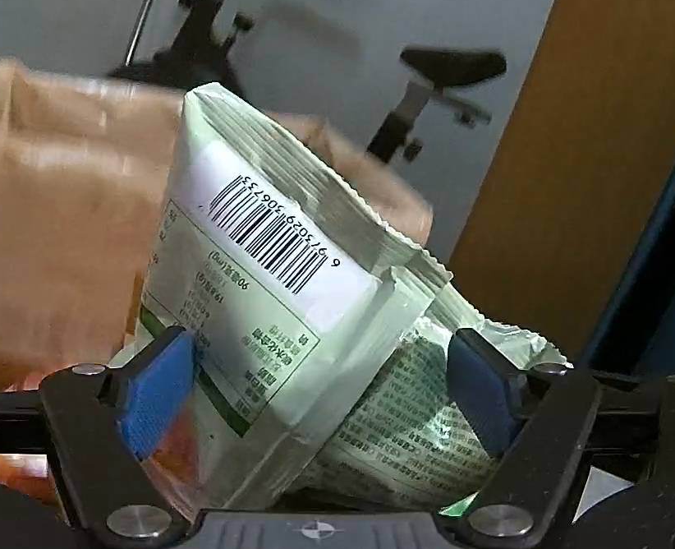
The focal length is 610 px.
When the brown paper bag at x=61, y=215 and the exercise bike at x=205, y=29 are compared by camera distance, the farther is the exercise bike.
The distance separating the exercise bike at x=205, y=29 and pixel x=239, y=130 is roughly 1419 millimetres.
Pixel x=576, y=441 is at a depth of 79 millimetres.
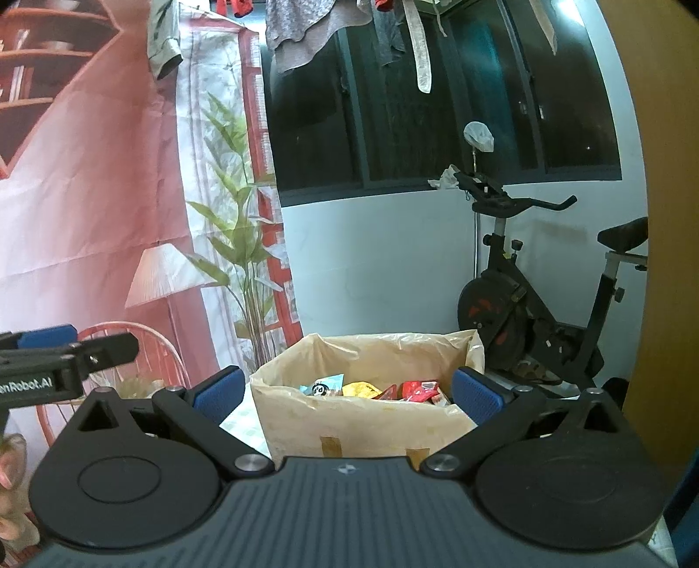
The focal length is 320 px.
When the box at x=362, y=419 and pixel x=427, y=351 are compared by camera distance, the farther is pixel x=427, y=351.
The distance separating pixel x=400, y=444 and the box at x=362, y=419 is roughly 54 millimetres.
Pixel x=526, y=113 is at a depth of 1404 millimetres.
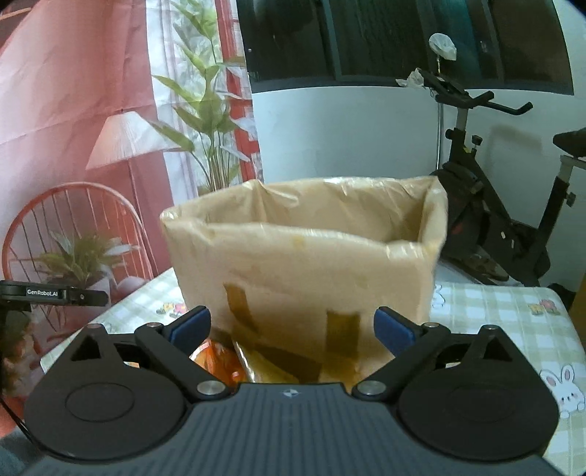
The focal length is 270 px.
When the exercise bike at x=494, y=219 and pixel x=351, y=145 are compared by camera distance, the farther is pixel x=351, y=145.
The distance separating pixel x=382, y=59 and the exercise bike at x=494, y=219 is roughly 1154 millimetres.
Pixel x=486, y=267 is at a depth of 1166 millimetres.
